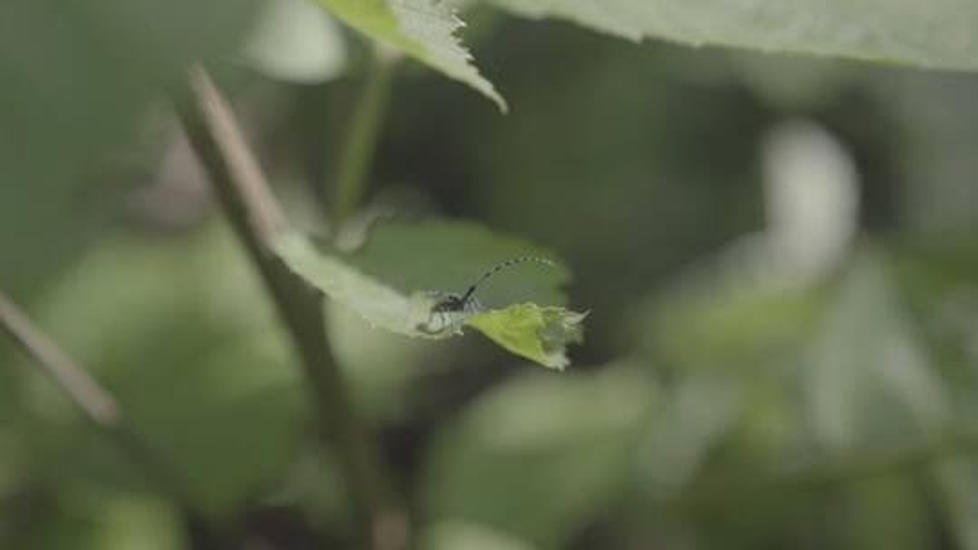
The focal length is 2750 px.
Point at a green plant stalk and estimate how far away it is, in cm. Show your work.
Position in the image: (361, 140)
Edge pixels: (335, 232), (386, 51)
Size in the image = √((386 - 335)² + (232 - 51)²) = 188 px
Physical size ≈ 3.8 cm
Depth = focal length · physical size / size in the image = 2750 · 3.8 / 188 = 55.6 cm
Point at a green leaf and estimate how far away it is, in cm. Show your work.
Position in the image: (442, 268)
Edge pixels: (276, 246), (580, 315)
Size in the image = √((580 - 276)² + (315 - 246)²) = 312 px
Physical size ≈ 5.4 cm
Depth = focal length · physical size / size in the image = 2750 · 5.4 / 312 = 47.6 cm
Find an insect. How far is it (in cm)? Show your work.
Position in the image: (468, 297)
Edge pixels: (419, 328), (535, 256)
Size in the image = √((535 - 419)² + (328 - 256)²) = 137 px
Physical size ≈ 2.3 cm
Depth = focal length · physical size / size in the image = 2750 · 2.3 / 137 = 46.2 cm
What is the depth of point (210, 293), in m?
0.791
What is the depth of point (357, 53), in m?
0.560
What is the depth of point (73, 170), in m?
0.386
